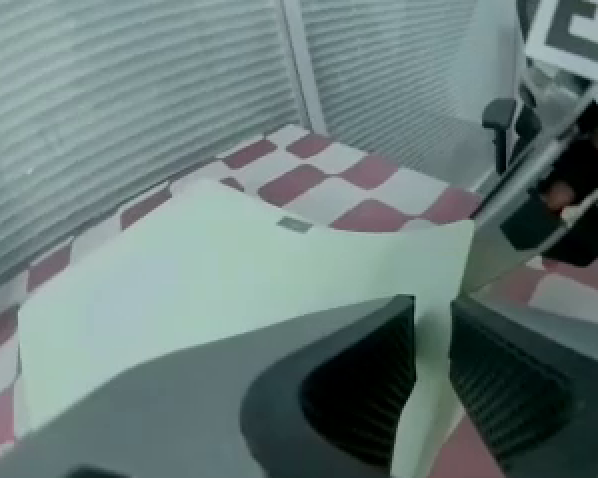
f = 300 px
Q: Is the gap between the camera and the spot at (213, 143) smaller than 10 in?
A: No
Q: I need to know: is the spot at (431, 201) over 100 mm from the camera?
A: Yes
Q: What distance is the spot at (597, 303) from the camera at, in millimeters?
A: Looks like 159 mm.
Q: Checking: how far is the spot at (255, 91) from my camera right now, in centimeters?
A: 55.4 cm or so.
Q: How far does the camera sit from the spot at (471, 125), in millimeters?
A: Depth: 967 mm.
